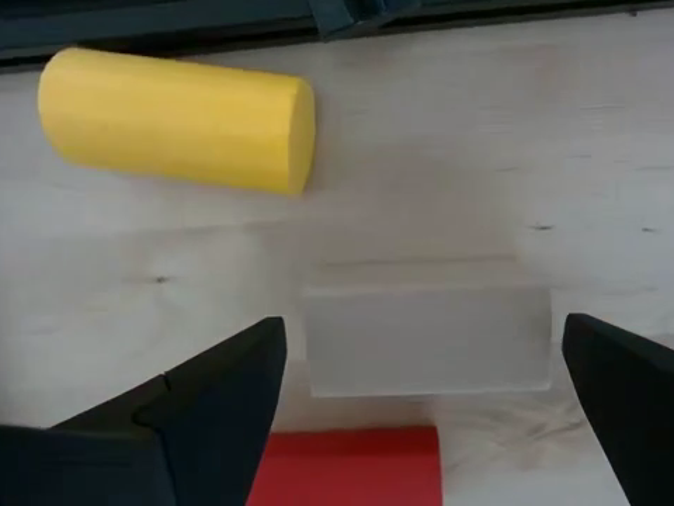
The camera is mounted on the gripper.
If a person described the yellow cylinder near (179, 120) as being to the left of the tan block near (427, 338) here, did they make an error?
no
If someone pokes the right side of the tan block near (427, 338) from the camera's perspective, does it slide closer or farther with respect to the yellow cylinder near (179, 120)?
closer
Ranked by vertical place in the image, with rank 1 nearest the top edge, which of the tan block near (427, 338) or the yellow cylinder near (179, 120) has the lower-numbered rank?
the yellow cylinder
